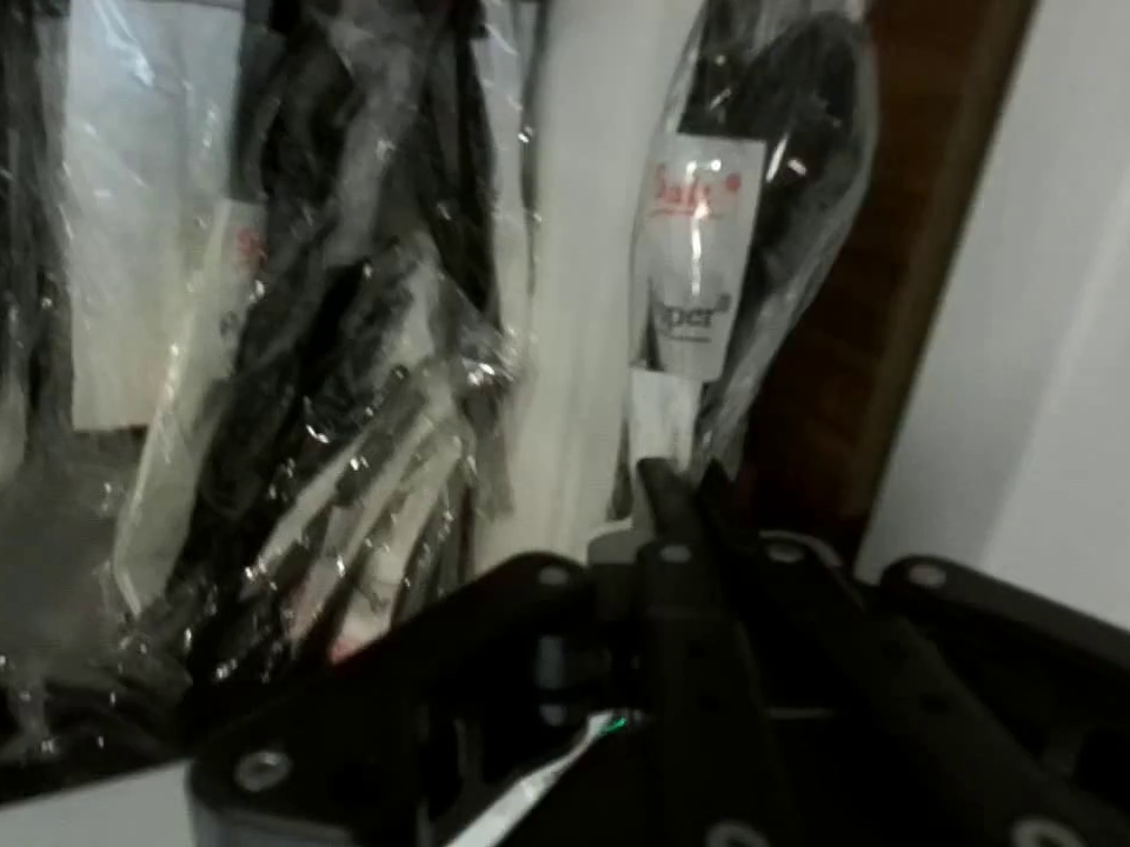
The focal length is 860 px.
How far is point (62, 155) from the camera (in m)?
0.189
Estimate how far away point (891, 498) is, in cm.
25.5
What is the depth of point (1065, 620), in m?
0.111
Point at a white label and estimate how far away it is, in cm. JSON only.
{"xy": [704, 180], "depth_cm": 14.8}
